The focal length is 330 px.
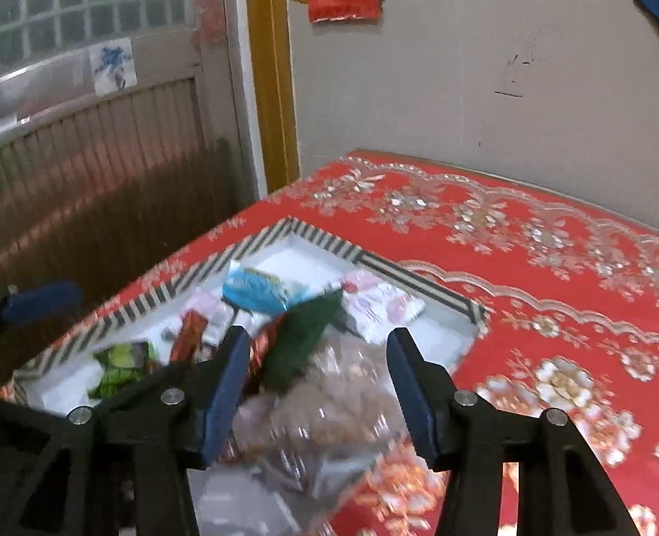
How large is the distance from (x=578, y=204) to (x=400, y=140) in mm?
372

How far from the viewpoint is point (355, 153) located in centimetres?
62.4

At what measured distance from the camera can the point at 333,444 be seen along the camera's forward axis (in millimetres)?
137

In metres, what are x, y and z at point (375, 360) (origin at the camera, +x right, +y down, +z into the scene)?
(0.029, 0.058, 0.196)

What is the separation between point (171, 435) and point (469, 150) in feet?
2.055

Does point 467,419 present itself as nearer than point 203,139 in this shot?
Yes

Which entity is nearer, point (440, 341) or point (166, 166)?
point (440, 341)

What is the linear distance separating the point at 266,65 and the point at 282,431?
0.679 metres

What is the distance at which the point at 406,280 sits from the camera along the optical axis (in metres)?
0.266

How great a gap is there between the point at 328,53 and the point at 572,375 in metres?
0.683

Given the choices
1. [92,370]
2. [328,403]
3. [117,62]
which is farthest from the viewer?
[117,62]

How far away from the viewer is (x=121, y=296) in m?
0.298

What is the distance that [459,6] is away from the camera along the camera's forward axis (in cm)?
39.6

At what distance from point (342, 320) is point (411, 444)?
4.06 inches

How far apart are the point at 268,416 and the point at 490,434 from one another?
113mm

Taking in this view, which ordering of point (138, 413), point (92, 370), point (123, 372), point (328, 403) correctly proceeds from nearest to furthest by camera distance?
point (138, 413) < point (328, 403) < point (123, 372) < point (92, 370)

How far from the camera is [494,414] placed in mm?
70

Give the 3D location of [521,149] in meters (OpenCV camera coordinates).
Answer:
(0.352, -0.211, 0.489)

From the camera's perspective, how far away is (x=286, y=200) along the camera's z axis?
18.08 inches

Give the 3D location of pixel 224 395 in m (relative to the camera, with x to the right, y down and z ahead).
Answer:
(-0.030, 0.037, 0.086)

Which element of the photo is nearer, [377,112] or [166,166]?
[166,166]

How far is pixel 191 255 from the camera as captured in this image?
1.168 ft

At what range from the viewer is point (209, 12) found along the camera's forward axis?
0.445 m
